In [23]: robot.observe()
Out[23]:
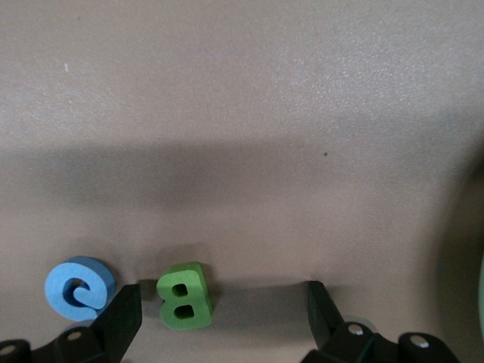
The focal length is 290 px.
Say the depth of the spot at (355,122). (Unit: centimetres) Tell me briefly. Depth: 12.9 centimeters.
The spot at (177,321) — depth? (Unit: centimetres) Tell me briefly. Somewhere near 14.4 centimeters.
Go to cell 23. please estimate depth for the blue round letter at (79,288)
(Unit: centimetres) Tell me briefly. Roughly 14.4 centimeters.
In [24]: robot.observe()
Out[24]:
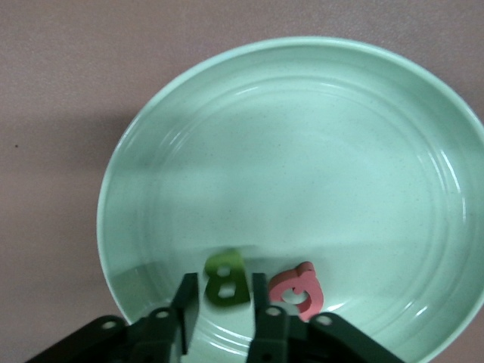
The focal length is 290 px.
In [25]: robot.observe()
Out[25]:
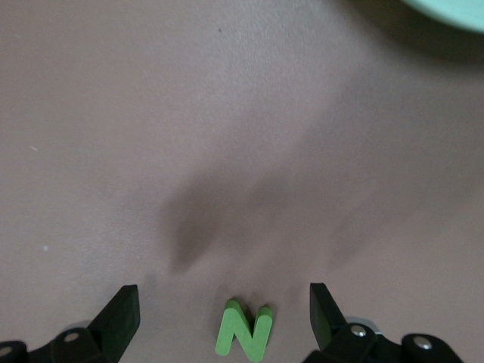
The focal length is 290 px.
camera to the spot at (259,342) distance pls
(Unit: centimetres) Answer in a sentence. The depth is 17.4 centimeters.
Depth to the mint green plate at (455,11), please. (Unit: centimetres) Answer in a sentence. That's 12.7 centimeters.
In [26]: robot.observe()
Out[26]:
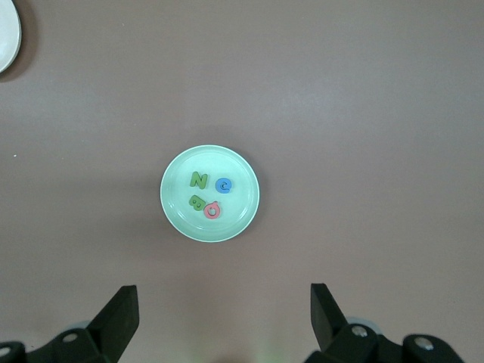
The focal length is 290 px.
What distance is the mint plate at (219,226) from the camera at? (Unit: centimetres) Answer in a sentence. That's 61.1 centimeters.
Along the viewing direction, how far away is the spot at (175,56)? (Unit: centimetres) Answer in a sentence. I'd say 56.8 centimeters.
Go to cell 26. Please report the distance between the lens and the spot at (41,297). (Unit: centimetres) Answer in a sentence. It's 65.7 centimeters away.
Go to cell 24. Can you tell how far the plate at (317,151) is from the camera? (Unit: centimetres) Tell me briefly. Depth: 15.1 centimeters.
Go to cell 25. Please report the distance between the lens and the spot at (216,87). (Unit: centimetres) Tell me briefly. Depth: 16.0 centimeters.
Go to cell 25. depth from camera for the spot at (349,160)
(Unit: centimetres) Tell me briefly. About 16.5 centimeters from the camera.
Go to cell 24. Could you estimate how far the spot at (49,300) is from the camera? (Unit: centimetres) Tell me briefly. About 19.2 centimeters from the camera.
